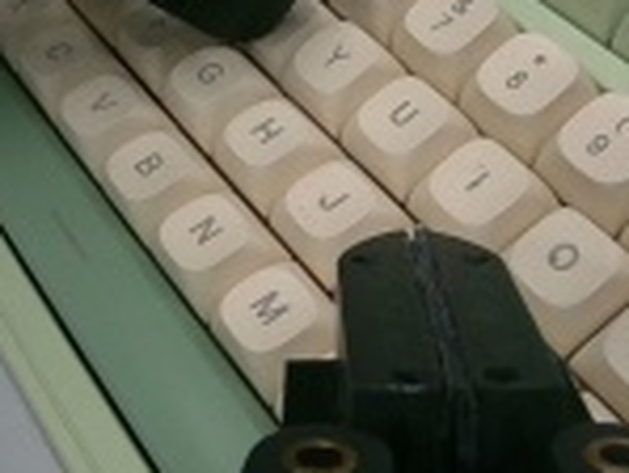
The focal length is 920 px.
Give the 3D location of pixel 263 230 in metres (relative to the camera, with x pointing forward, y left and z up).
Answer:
(0.152, 0.008, 0.001)

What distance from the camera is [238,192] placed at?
0.161m

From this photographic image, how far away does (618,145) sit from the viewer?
139 mm

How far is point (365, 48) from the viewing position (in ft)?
0.539

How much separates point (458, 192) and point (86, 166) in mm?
70

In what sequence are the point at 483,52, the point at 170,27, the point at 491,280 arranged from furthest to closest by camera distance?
the point at 170,27, the point at 483,52, the point at 491,280

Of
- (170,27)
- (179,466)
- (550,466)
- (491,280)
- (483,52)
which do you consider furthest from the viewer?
(170,27)

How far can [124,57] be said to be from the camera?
0.603ft

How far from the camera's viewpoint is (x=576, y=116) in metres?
0.144

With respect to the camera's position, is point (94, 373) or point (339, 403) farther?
point (94, 373)

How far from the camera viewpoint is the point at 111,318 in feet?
0.486

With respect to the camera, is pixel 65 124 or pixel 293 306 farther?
pixel 65 124

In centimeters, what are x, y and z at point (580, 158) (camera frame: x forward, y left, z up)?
(14.0, -4.1, 1.2)

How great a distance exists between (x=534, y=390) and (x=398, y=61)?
0.348 feet

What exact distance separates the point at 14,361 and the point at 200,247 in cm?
3.7

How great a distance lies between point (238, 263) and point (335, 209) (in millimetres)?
18

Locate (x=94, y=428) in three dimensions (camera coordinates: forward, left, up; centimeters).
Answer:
(14.2, 3.4, -3.0)

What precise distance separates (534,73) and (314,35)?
42 millimetres

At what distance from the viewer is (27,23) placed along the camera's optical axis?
0.621 feet

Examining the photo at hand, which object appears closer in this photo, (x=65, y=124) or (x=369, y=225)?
(x=369, y=225)

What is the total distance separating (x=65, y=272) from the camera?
0.155m

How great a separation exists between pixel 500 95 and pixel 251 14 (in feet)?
0.150

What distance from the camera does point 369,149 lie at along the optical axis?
0.155 metres
